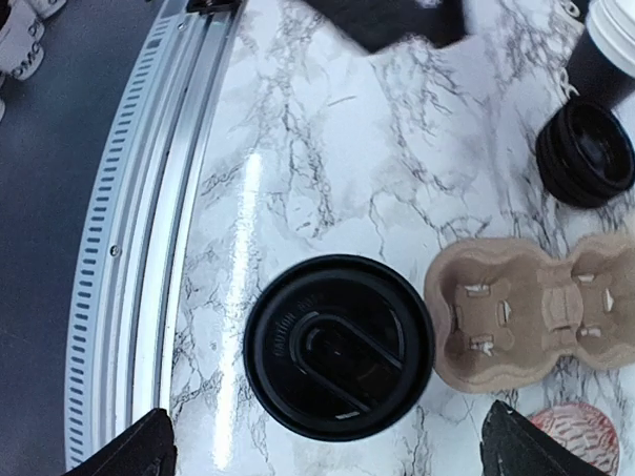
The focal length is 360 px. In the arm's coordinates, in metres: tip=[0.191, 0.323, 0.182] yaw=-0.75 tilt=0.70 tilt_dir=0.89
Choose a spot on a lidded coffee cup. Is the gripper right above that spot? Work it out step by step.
Lidded coffee cup: at (338, 360)
Spot straight below the gripper: (335, 402)
Error right in the image ≈ 0.001 m
Error up in the image ≈ 0.018 m
Image right, in the arm's axes = (cos(yaw), sin(yaw)) = (cos(-0.75), sin(-0.75)) = (0.732, -0.682)
Image up, in the arm's axes = (-sin(yaw), cos(yaw)) = (0.682, 0.732)
Move = error right × image right + error up × image up = 0.001 × (0.732, -0.682) + 0.018 × (0.682, 0.732) = (0.013, 0.012) m
New position = tip + move = (0.191, 0.323) + (0.013, 0.012) = (0.204, 0.335) m
Length of the move = √(0.013² + 0.012²) = 0.018 m
Lined up (within 0.02 m)? 0.018 < 0.02, so yes
